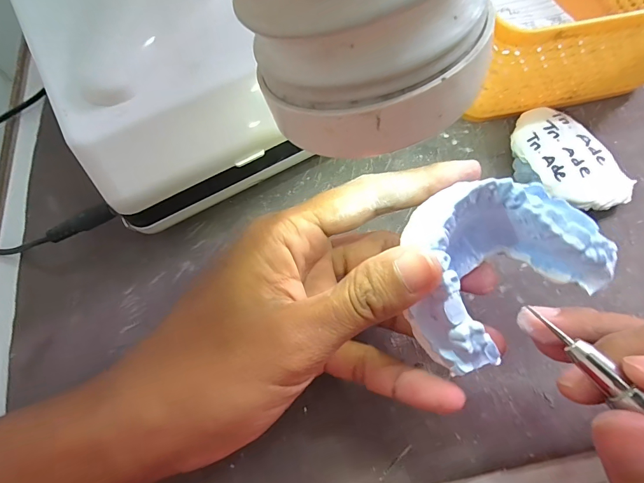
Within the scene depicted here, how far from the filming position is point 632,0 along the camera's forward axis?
0.762 feet

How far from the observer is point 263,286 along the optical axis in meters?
0.133

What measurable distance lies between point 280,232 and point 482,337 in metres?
0.080

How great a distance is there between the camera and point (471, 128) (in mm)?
227

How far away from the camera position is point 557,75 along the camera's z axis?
0.202 m

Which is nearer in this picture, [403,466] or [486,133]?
[403,466]

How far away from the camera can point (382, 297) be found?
122mm

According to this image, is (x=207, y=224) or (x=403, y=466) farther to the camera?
(x=207, y=224)

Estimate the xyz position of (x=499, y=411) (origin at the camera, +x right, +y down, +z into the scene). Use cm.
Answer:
(8.2, 7.8, 17.1)

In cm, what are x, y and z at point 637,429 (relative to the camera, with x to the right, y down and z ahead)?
(8.4, 5.0, 9.8)

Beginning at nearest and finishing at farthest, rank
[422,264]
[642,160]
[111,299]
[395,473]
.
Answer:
[422,264] → [395,473] → [111,299] → [642,160]

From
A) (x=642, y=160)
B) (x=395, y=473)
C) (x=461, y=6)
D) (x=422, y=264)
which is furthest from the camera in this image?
(x=642, y=160)

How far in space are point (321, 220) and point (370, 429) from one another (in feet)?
0.331

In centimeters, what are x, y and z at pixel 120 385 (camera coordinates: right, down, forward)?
(-6.5, 4.7, 12.0)

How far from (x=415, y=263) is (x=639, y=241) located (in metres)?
0.163

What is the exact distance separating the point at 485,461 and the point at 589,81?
0.692ft

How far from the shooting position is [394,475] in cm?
16.3

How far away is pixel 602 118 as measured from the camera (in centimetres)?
22.8

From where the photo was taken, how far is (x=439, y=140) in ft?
0.737

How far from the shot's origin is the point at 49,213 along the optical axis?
21.2cm

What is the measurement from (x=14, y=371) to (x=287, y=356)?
0.512 ft

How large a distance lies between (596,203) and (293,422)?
0.617 ft
